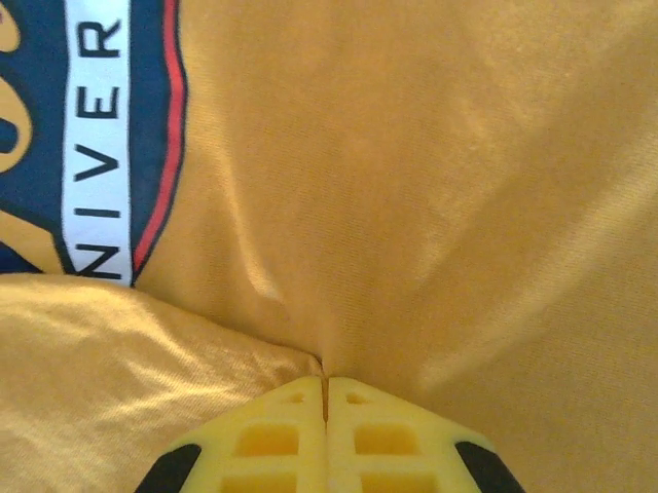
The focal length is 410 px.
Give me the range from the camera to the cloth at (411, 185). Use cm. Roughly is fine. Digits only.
9
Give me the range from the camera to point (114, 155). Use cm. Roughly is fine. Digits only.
10
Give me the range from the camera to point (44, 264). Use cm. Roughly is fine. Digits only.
10
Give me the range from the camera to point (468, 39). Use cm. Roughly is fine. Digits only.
8
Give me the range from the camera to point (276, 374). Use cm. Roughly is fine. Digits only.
9
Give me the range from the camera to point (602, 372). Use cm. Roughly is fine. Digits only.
8
